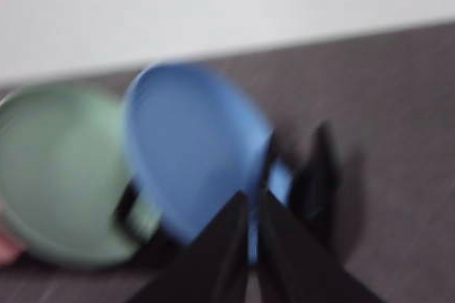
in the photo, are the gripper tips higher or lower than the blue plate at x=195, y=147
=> lower
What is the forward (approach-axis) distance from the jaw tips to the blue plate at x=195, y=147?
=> 28.8cm
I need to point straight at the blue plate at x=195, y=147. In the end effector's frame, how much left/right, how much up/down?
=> 5.2cm to the left; 13.4cm down
